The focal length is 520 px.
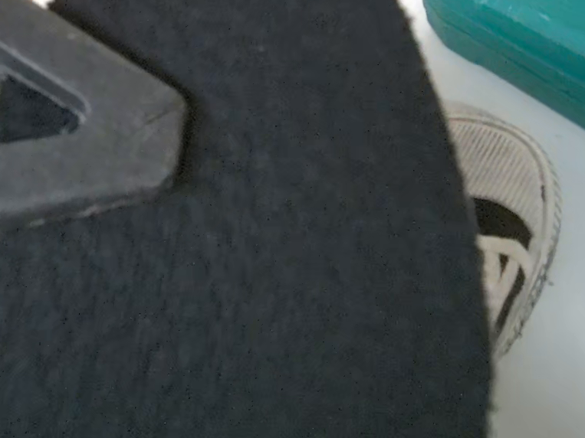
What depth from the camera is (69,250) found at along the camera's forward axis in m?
0.073

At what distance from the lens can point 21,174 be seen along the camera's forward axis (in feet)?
0.222

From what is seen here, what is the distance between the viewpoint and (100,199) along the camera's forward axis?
7.1 cm

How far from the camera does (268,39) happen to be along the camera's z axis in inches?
3.15

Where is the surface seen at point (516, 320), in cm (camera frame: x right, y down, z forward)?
(8.2, 3.4, 23.9)

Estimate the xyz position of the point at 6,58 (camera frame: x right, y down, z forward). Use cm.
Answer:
(-4.5, -2.4, 7.3)

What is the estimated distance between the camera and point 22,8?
0.072m

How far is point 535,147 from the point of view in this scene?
0.835 ft

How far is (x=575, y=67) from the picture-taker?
261mm

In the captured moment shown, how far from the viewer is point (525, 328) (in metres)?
0.259

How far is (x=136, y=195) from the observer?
0.240 ft
